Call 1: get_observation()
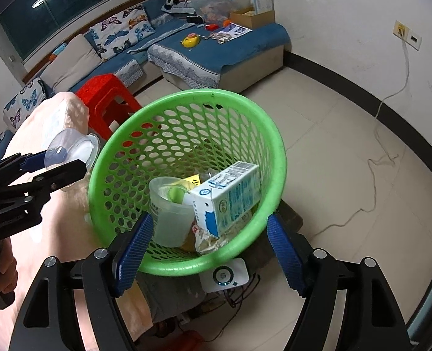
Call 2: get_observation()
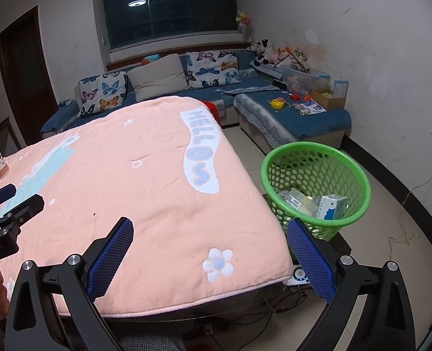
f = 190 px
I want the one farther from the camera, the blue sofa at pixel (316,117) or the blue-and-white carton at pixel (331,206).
the blue sofa
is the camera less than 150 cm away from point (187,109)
yes
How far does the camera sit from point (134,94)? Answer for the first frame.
142.4 cm
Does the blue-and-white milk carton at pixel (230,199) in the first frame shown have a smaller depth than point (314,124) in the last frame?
yes
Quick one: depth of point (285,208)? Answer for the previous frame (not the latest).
40.5 cm
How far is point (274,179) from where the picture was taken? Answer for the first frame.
18.7 cm
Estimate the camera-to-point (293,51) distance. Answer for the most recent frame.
160.3 cm
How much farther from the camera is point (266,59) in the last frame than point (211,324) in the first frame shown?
129.7 cm
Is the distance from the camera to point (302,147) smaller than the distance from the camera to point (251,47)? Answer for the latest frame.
yes
